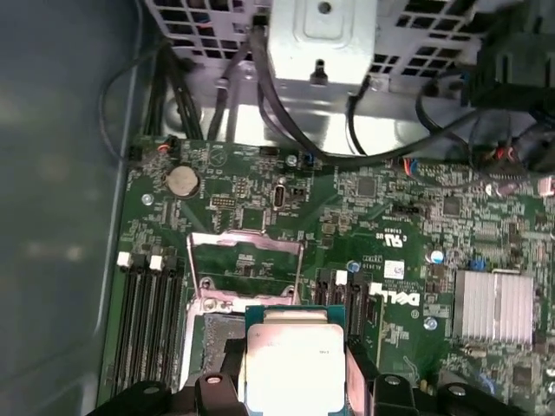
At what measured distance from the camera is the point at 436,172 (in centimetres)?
23.2

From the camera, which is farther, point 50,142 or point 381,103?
point 381,103

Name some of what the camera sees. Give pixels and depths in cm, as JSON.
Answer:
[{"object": "green motherboard", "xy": [390, 217], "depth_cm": 23.0}, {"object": "CPU cover", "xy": [244, 236], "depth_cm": 23.0}]

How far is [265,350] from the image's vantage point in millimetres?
147

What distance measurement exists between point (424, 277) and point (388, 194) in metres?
0.060

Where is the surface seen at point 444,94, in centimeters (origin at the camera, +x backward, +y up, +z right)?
(-25.2, 8.7, 12.5)

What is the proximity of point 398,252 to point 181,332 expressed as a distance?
0.152m

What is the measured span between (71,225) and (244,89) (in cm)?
14.9

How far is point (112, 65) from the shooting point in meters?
0.206

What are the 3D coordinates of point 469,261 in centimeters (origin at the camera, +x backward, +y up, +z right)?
(-22.6, -3.3, 12.8)

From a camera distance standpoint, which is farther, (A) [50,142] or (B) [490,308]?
(B) [490,308]

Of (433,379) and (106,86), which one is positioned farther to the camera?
(433,379)

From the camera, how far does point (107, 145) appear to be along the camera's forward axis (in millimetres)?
208

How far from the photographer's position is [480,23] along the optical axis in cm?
18.2

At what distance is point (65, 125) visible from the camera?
0.169 m

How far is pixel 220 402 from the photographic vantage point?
0.092 m

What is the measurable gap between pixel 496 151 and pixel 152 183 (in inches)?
9.17

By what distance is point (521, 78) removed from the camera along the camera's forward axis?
6.34 inches
